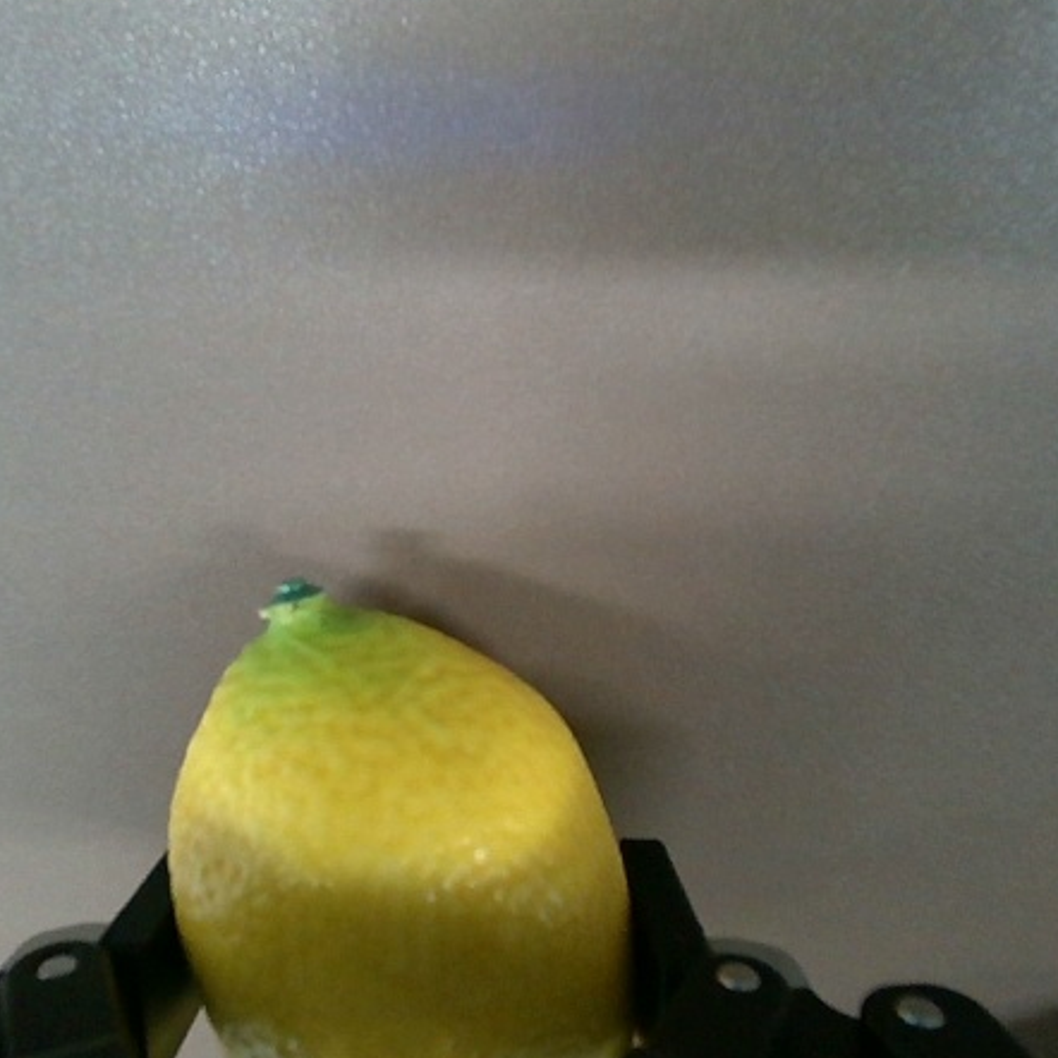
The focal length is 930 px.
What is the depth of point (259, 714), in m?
0.126
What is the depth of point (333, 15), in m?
0.115
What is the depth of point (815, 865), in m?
0.166
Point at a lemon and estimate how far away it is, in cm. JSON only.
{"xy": [403, 891], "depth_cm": 11.3}
